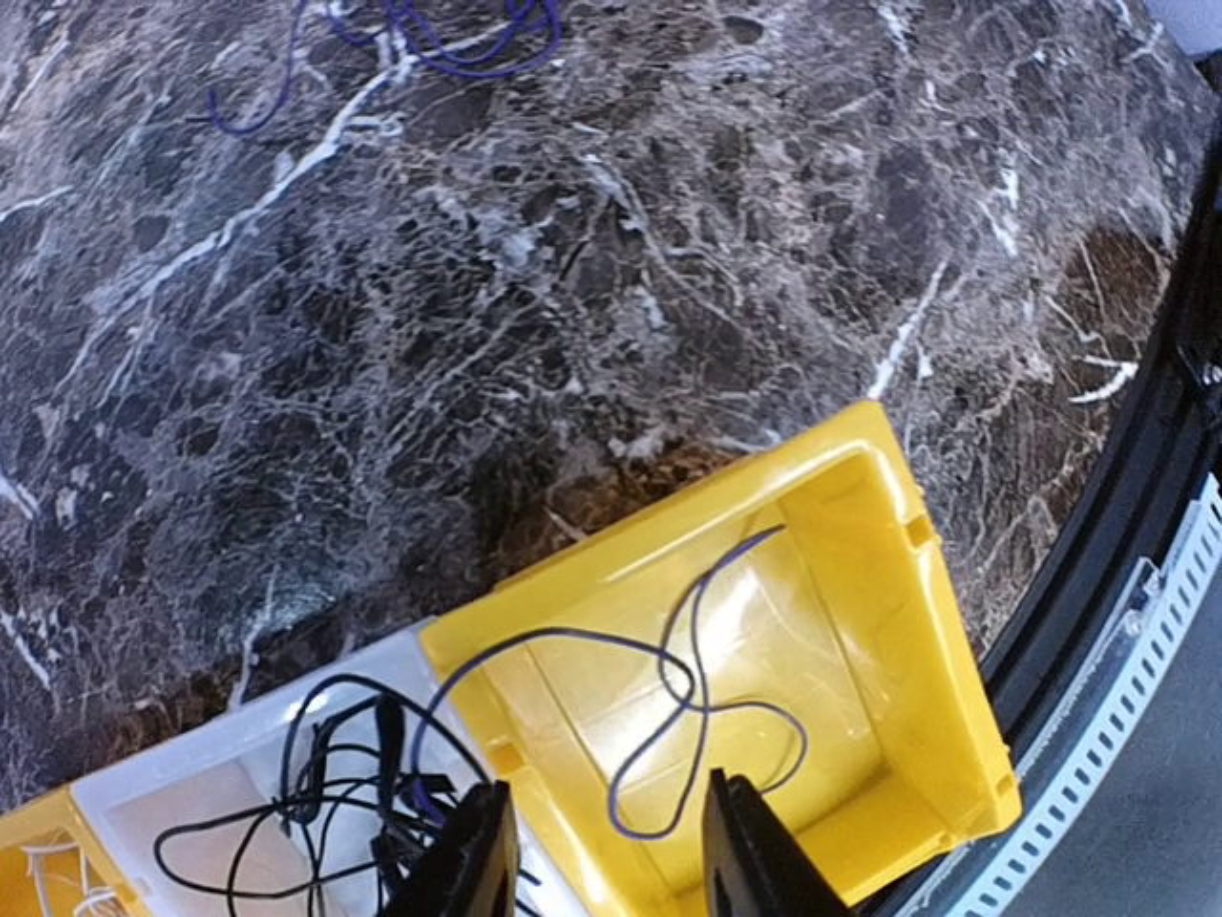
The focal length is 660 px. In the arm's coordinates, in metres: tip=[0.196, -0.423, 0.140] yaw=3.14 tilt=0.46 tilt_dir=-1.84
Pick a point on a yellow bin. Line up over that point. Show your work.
Yellow bin: pixel (833, 625)
Going straight down, the gripper lands at: (561, 633)
Offset right in the image ≈ 0.096 m
Offset up in the image ≈ -0.004 m
Image right, in the arm's axes = (cos(yaw), sin(yaw)) = (cos(3.14), sin(3.14)) = (-1.000, 0.002)
Image up, in the arm's axes = (-sin(yaw), cos(yaw)) = (-0.002, -1.000)
Move = offset right × image right + offset up × image up = 0.096 × (-1.000, 0.002) + (-0.004) × (-0.002, -1.000) = (-0.096, 0.004) m
Target = tip + move = (0.196, -0.423) + (-0.096, 0.004) = (0.100, -0.419) m
Length of the move = √((-0.096)² + 0.004²) = 0.096 m
Lined up before the move (within 0.02 m)? 0.096 ≥ 0.02, so no
